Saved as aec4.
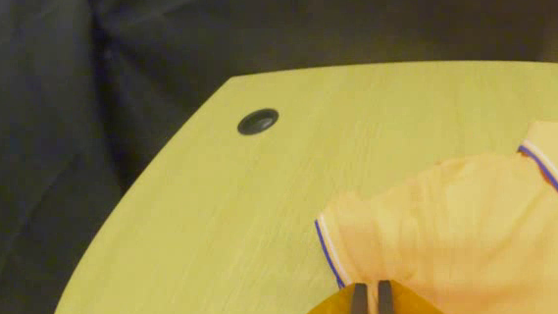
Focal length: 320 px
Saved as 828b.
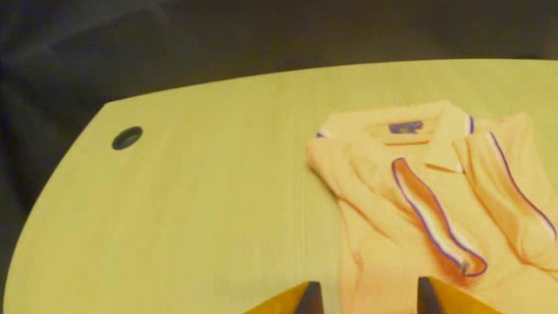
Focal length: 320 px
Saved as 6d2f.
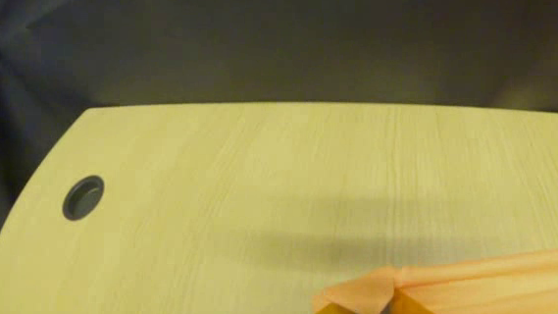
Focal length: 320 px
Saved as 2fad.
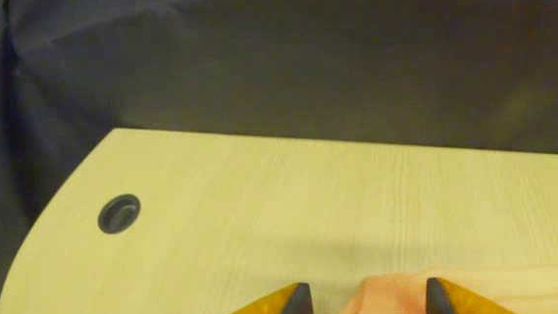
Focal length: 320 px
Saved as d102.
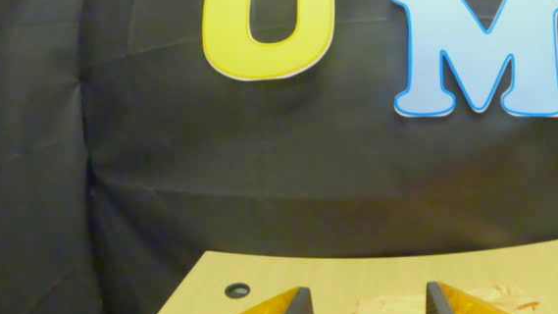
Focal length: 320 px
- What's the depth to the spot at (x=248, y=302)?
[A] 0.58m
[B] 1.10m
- A
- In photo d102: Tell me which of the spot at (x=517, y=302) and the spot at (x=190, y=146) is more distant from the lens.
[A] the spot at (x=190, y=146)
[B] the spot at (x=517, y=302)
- A
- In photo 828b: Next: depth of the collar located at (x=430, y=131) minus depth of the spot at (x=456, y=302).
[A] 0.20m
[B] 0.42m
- A
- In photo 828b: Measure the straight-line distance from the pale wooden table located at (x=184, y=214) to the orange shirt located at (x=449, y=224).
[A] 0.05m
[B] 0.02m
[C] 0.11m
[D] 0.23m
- D
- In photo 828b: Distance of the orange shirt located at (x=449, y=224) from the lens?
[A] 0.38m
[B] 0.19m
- B
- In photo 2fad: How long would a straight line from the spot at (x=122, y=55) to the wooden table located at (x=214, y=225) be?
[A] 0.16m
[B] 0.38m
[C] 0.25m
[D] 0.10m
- C
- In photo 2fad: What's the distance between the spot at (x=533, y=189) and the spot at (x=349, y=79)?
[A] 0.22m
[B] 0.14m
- A
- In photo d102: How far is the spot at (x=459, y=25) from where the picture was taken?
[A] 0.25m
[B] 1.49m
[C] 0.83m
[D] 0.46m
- D
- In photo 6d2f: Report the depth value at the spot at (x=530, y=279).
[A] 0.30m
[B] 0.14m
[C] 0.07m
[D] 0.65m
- B
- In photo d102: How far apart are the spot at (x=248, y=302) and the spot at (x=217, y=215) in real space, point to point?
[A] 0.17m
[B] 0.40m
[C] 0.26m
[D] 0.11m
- C
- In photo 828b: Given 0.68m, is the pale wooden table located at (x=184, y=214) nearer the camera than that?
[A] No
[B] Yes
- B
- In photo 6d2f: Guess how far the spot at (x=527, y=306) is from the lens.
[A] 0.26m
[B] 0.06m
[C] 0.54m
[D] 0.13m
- D
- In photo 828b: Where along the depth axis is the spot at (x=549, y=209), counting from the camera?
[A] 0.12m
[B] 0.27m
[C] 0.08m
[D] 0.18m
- D
